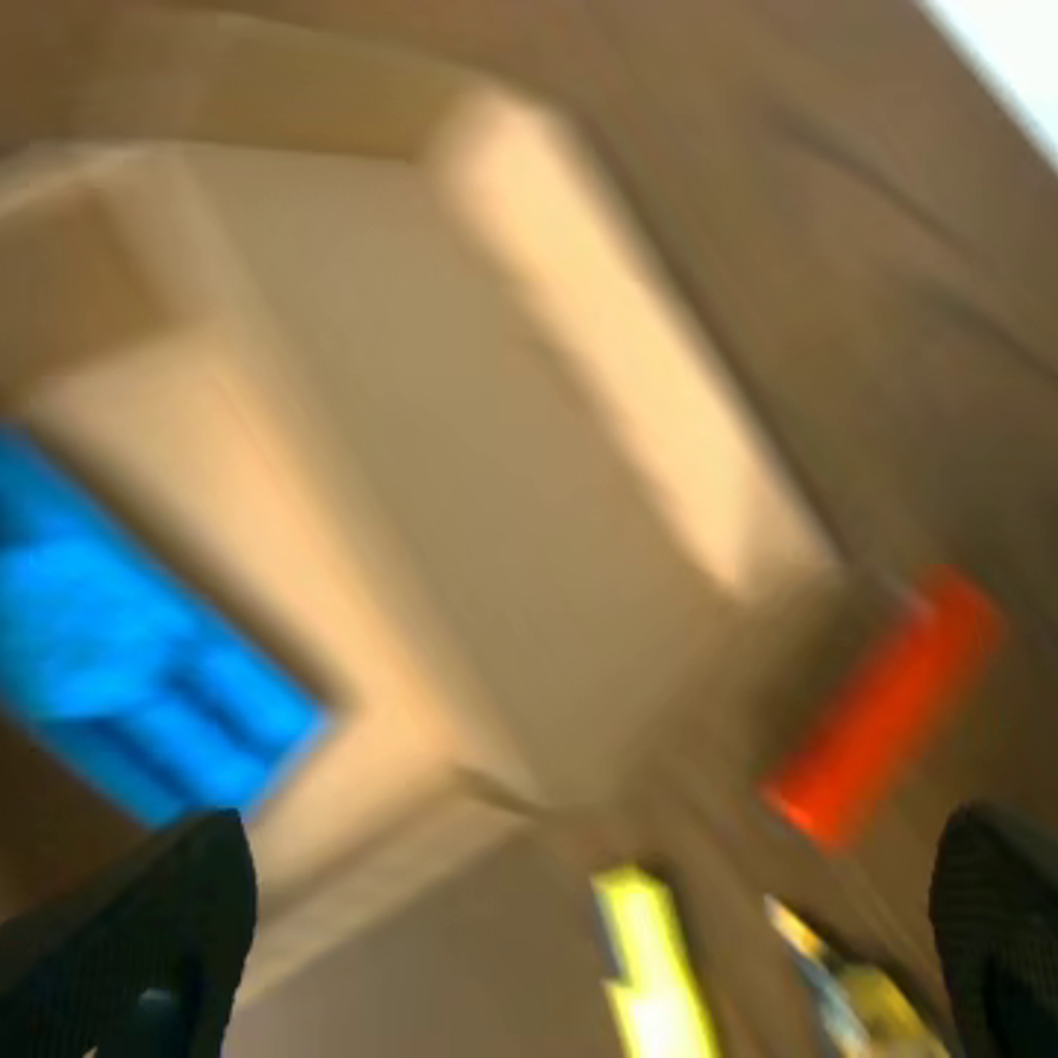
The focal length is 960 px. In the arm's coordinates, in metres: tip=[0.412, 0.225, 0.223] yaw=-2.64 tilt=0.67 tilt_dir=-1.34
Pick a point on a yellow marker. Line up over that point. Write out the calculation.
Yellow marker: at (656, 1000)
Spot straight below the gripper: (444, 775)
Error right in the image ≈ 0.068 m
Error up in the image ≈ -0.069 m
Image right, in the arm's axes = (cos(yaw), sin(yaw)) = (cos(-2.64), sin(-2.64)) = (-0.877, -0.481)
Image up, in the arm's axes = (-sin(yaw), cos(yaw)) = (0.481, -0.877)
Move = error right × image right + error up × image up = 0.068 × (-0.877, -0.481) + (-0.069) × (0.481, -0.877) = (-0.093, 0.028) m
Target = tip + move = (0.412, 0.225) + (-0.093, 0.028) = (0.319, 0.253) m
Length of the move = √((-0.093)² + 0.028²) = 0.097 m
Lined up to begin with (within 0.02 m)? 0.097 ≥ 0.02, so no
